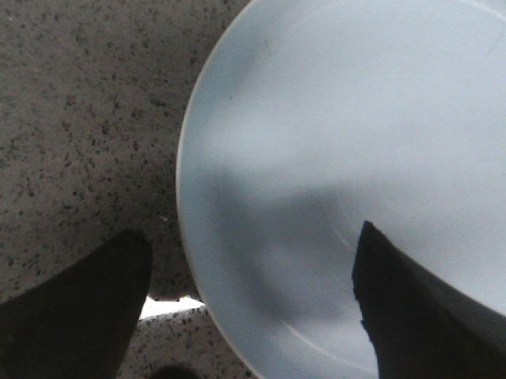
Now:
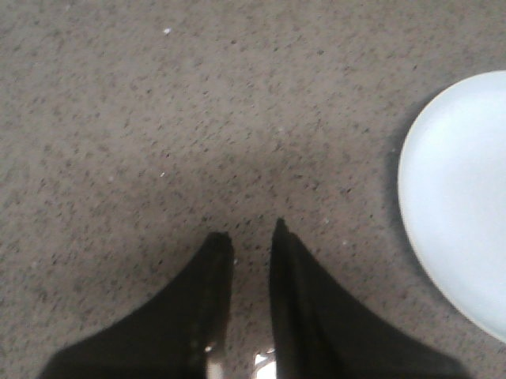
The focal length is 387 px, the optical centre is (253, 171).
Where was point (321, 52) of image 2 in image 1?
out of view
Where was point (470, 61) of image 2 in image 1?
out of view
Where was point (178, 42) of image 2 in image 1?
out of view
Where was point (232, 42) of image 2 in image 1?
out of view
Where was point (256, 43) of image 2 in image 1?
out of view
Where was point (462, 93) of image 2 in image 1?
out of view
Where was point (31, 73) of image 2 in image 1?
out of view
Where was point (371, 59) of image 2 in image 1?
out of view
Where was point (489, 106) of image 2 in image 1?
out of view
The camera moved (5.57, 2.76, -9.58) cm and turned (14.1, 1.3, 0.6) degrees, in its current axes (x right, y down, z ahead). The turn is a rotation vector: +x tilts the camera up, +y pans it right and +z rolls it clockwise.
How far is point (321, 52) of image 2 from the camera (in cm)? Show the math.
Same point in image 1: out of view, so can't triangulate
Depth ≈ 28.4 cm
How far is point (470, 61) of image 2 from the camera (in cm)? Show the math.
Same point in image 1: out of view, so can't triangulate
Depth ≈ 28.5 cm
